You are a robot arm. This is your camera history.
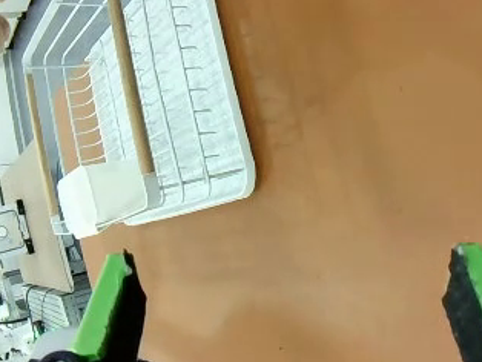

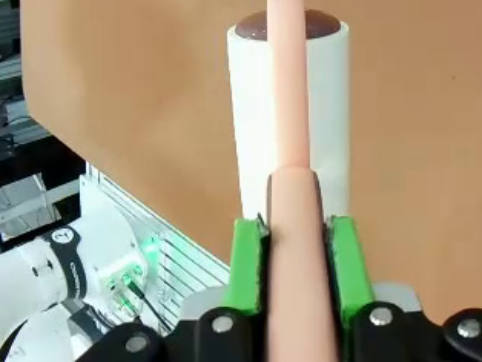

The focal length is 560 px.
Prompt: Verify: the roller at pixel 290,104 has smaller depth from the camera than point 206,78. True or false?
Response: True.

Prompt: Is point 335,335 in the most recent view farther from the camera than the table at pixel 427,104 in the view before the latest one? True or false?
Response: False.

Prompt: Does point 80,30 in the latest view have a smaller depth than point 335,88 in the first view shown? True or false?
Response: False.

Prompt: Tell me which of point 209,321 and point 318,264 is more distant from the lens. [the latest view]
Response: Point 318,264.

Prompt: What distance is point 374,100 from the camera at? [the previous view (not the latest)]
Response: 464 millimetres.

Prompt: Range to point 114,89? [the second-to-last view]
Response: 934 millimetres.

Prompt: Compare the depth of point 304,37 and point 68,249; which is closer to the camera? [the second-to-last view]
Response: Point 304,37.

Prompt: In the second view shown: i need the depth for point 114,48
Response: 668 millimetres.

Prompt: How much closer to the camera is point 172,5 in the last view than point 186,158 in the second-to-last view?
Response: 184 millimetres.

